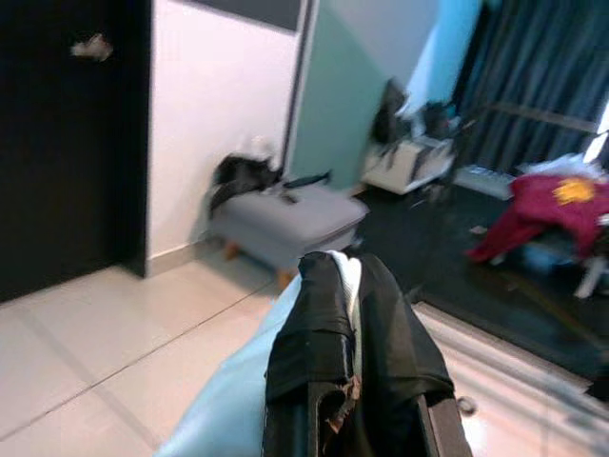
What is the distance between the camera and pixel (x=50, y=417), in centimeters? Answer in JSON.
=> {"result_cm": 90.9}
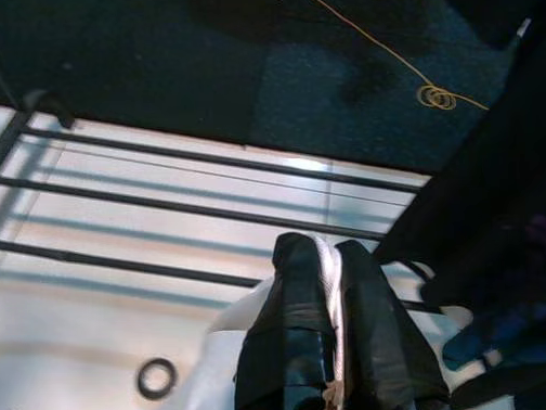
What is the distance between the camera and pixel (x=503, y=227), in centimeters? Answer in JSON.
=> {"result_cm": 38.6}
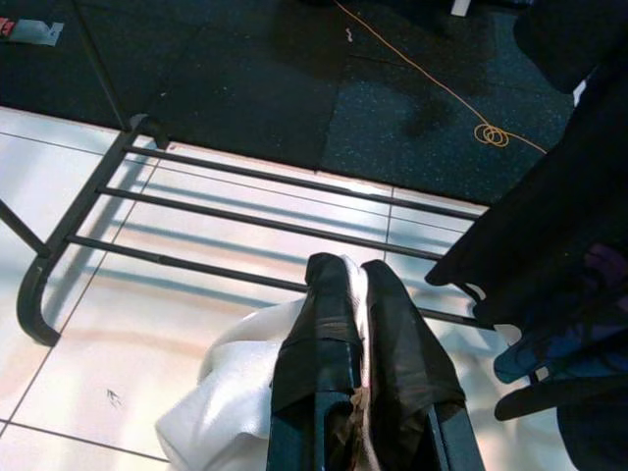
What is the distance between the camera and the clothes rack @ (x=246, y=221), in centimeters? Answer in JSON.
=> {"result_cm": 75.5}
